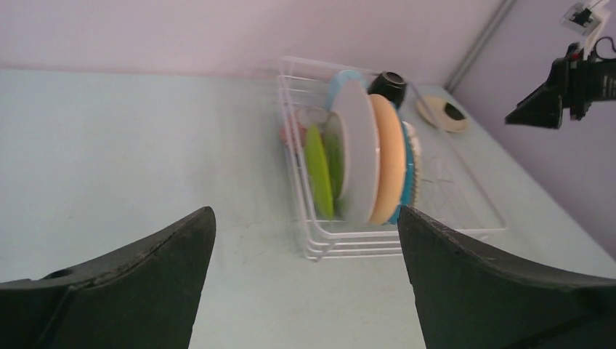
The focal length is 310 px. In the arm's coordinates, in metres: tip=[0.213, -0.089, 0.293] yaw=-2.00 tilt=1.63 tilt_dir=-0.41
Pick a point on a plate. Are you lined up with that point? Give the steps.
Plate: at (351, 107)
Spot straight below the gripper: below the image
Offset right in the image ≈ 0.083 m
Offset up in the image ≈ 0.248 m
Image right, in the arm's axes = (cos(yaw), sin(yaw)) = (cos(-2.00), sin(-2.00)) = (-0.416, -0.909)
Image up, in the arm's axes = (-sin(yaw), cos(yaw)) = (0.909, -0.416)
Move = offset right × image right + offset up × image up = 0.083 × (-0.416, -0.909) + 0.248 × (0.909, -0.416) = (0.191, -0.179) m
Goal = tip + move = (0.213, -0.089) + (0.191, -0.179) = (0.404, -0.268) m
Distance to move = √(0.191² + (-0.179)²) = 0.262 m
Lined up (within 0.02 m)? 0.262 ≥ 0.02, so no
